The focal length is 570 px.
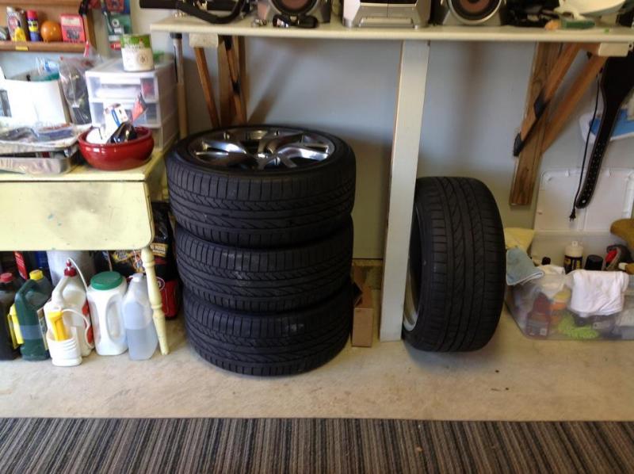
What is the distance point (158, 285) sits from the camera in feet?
6.59

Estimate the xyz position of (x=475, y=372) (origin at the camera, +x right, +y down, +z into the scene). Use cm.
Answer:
(56, 48, 203)

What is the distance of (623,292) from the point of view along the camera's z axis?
2.09m

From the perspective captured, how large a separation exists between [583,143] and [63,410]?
7.30ft

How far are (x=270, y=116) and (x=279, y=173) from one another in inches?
28.2

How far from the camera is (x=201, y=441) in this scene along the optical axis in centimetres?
173

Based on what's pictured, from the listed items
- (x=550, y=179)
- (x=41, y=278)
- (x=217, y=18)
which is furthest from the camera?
(x=550, y=179)

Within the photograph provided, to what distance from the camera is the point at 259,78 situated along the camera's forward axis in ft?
7.46

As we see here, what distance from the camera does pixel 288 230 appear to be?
1735 millimetres

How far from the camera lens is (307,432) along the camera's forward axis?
1764mm

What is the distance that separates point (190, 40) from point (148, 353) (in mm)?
1102

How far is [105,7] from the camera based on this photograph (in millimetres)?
2115

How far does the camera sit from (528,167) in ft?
7.84

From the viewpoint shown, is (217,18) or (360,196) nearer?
(217,18)

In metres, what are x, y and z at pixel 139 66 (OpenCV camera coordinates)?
(-0.60, -0.58, 1.93)

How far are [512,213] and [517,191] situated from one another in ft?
0.40

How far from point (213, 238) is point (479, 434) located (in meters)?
1.03

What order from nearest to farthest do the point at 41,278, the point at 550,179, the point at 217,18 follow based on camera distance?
the point at 217,18, the point at 41,278, the point at 550,179

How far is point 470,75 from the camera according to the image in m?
2.25

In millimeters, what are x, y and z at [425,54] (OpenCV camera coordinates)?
(331, -554, 1729)

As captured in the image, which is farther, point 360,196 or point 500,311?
point 360,196

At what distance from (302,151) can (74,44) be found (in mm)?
943
